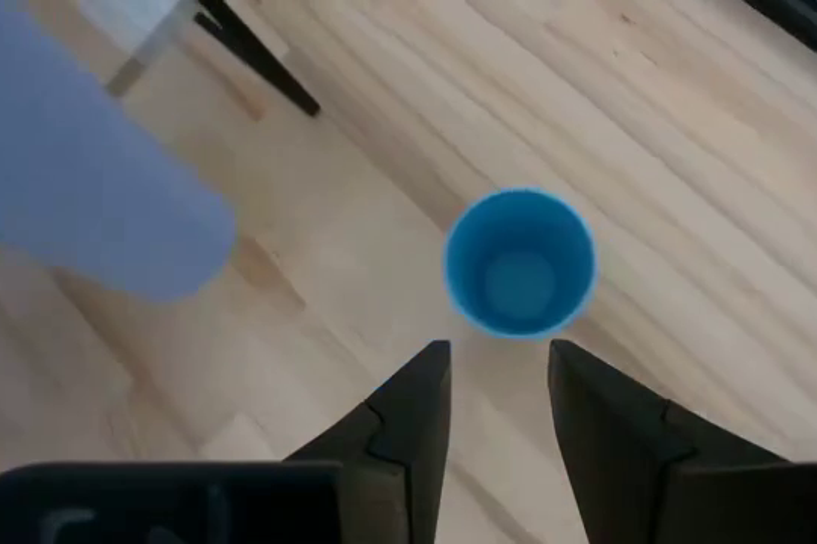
<question>From the jaws, how far left or right is the blue cup seen at column 518, row 283, in millimetres? Roughly is fine. Answer in JSON. Count left as positive.</question>
<answer>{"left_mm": -30}</answer>
<question>Question for the scene: gripper goes 160 millimetres ahead in its facing direction — is the blue cup seen at column 518, row 283 still beyond it? Answer in JSON.</question>
<answer>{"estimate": true}</answer>
